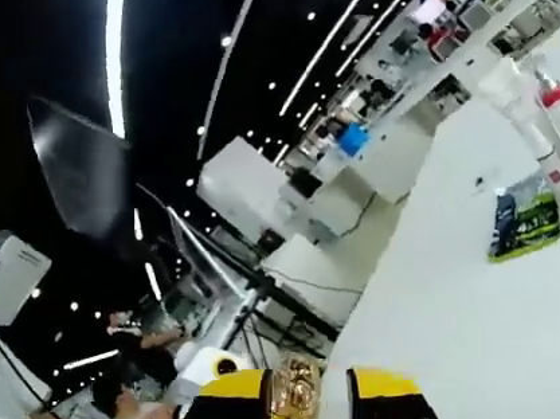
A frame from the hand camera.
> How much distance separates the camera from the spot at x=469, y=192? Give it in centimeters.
Looks like 46.8 cm.
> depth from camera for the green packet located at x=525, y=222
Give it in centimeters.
Looks like 27.3 cm.
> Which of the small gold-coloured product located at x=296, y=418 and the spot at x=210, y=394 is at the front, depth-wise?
The spot at x=210, y=394, I think.
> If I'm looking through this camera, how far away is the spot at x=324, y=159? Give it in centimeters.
It's roughly 351.1 cm from the lens.
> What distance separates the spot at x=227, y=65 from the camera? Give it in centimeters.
About 317.5 cm.
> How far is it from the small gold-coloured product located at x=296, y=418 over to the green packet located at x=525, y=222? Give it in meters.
About 0.369 m apart.
